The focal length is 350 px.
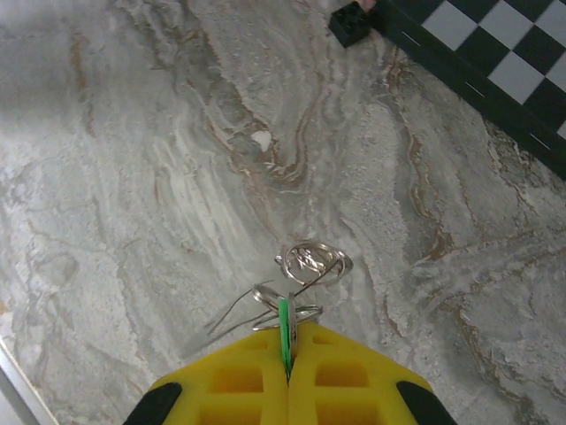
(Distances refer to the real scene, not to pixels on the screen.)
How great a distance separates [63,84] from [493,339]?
478mm

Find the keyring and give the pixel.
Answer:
(309, 258)

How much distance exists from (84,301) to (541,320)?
418mm

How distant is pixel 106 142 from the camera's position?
1.084 ft

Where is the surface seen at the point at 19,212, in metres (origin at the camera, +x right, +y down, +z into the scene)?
(-0.243, 0.000, 0.314)

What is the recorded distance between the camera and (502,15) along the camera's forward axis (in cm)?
33.2

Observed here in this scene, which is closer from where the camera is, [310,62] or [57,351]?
[57,351]

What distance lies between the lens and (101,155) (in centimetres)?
32.8

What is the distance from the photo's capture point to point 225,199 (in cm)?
32.6

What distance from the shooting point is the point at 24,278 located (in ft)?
0.99

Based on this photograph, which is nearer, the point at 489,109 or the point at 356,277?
the point at 356,277

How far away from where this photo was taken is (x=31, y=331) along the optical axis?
0.969 ft

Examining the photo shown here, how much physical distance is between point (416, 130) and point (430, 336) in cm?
19.9

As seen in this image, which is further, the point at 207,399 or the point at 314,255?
the point at 314,255

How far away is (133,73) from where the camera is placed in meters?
0.34

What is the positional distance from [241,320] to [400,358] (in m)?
0.14

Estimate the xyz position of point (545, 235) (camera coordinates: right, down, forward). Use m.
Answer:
(0.256, 0.023, 0.335)

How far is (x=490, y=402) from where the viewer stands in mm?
303
